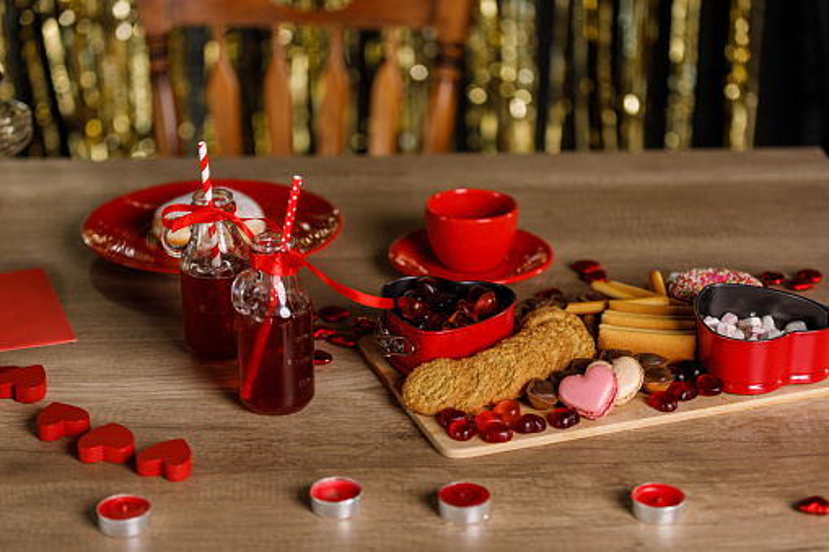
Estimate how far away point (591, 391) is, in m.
1.667
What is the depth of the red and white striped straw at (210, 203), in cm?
175.1
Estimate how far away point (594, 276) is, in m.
1.962
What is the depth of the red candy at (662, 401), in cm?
167.9
